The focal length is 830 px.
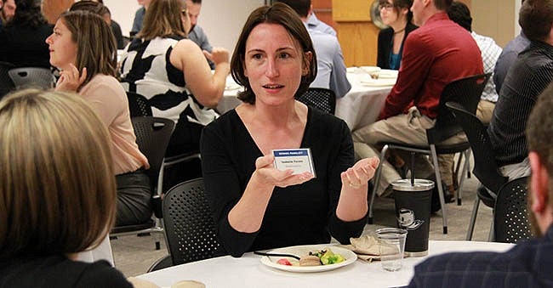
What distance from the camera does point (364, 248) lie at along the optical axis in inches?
86.3

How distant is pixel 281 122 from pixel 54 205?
4.68ft

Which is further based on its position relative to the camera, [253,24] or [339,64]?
[339,64]

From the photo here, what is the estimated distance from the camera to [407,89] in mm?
5324

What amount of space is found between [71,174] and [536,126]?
723 millimetres

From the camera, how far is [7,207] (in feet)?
4.36

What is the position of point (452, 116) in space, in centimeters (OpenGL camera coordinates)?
(109, 17, -514)

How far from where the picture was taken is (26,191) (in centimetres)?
132

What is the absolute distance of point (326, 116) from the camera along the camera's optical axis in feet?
9.02

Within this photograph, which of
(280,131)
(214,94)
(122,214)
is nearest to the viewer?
(280,131)

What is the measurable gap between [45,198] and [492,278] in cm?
70

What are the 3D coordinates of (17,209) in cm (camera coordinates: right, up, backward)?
(-42, -11, -133)

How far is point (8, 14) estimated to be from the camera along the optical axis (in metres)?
6.92

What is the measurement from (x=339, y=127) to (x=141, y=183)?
148 cm

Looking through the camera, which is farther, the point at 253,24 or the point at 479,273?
the point at 253,24

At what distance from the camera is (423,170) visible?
18.8ft

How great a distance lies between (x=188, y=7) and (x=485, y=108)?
10.3 feet

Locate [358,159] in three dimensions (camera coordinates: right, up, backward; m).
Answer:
(0.54, -0.10, -5.46)

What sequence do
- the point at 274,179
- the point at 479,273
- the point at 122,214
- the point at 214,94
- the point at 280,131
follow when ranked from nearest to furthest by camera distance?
1. the point at 479,273
2. the point at 274,179
3. the point at 280,131
4. the point at 122,214
5. the point at 214,94

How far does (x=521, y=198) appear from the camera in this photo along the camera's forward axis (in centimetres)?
269

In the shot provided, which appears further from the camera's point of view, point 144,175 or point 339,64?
point 339,64

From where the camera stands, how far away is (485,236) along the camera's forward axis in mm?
5070

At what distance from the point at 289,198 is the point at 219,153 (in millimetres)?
260
